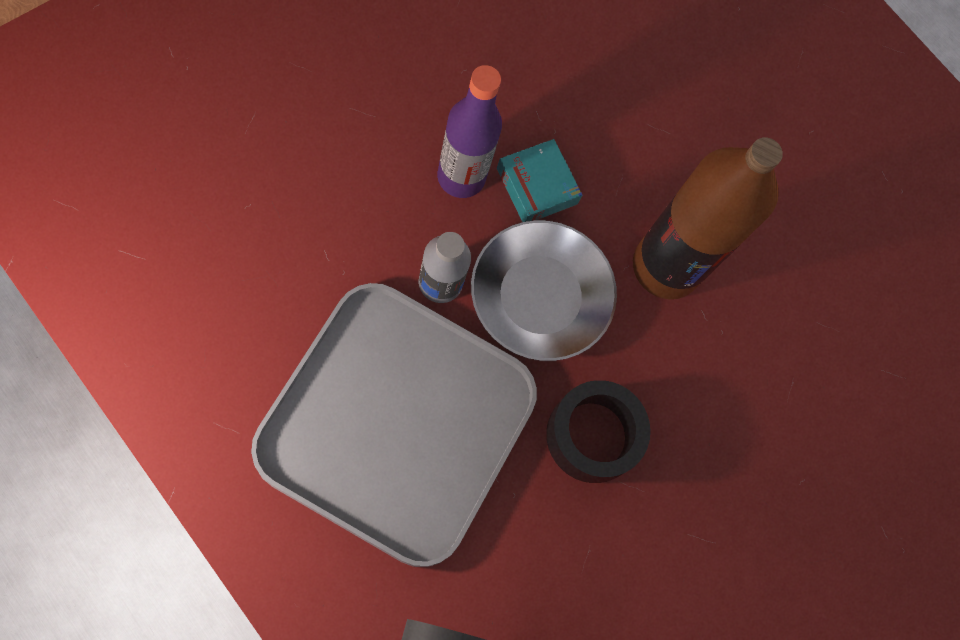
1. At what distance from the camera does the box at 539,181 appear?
Looks like 122 cm.
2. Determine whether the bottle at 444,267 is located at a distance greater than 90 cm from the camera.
Yes
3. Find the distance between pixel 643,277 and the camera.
Close to 122 cm.
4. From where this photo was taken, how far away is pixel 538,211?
121 cm, roughly.
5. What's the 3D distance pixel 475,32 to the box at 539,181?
About 23 cm.
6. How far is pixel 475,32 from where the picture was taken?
About 131 cm.
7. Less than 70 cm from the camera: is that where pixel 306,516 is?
No
